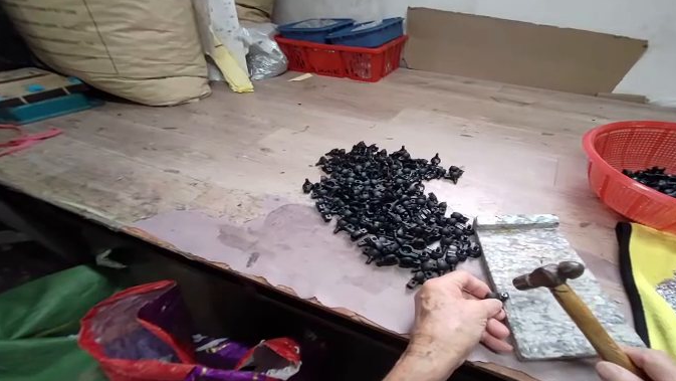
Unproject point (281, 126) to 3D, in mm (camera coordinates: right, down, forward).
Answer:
(-107, -170, 690)

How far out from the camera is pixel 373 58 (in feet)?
2.812

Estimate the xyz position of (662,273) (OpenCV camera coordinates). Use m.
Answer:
(0.369, 0.124, 0.296)

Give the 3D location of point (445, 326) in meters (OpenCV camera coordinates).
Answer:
(0.081, 0.137, 0.220)

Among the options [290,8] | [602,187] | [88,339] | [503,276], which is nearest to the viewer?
[503,276]

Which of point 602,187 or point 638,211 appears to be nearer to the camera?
point 638,211

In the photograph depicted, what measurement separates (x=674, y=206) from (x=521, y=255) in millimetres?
177

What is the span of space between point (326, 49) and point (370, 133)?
0.425m

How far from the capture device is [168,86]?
31.05 inches

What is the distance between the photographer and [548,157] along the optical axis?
0.534 metres

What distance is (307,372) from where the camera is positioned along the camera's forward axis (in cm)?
69.7

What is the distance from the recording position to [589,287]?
0.933 feet

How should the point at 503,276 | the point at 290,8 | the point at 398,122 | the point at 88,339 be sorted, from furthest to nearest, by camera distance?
the point at 290,8
the point at 398,122
the point at 88,339
the point at 503,276

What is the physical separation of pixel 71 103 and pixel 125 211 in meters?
0.495

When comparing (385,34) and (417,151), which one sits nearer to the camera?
(417,151)

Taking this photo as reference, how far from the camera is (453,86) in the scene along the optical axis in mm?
885

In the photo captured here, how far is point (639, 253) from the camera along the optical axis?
0.319m

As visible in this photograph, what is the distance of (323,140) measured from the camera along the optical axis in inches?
24.53

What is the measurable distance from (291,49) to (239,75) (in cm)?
20.2

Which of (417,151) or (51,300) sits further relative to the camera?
(51,300)

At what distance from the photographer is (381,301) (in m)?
0.312

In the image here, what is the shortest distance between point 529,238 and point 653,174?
0.315 m

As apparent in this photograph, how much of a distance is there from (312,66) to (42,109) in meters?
0.610
